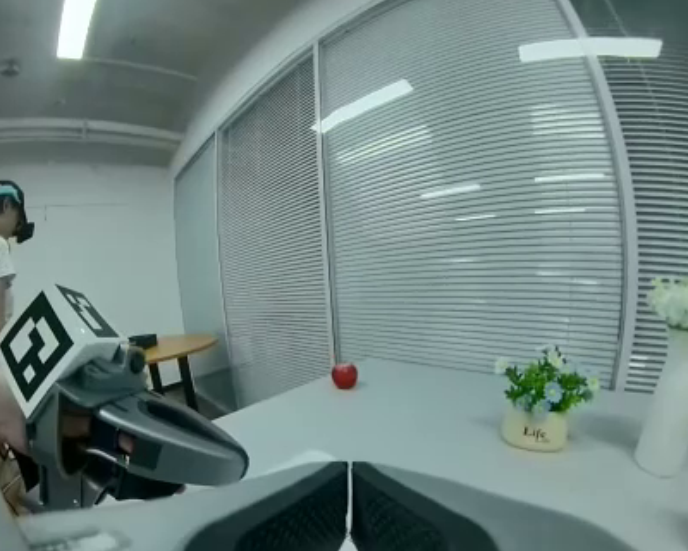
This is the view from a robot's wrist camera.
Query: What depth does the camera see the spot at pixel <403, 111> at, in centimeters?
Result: 99.2 cm, roughly.
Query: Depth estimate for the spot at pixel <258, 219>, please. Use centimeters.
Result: Around 160.0 cm.
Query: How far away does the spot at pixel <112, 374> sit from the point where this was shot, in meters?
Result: Roughly 0.140 m from the viewpoint.
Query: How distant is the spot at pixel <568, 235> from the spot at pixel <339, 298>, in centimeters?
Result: Approximately 91.4 cm.
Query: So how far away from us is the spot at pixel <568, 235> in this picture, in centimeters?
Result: It's roughly 63.7 cm from the lens.
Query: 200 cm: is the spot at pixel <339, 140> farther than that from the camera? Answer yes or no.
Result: no
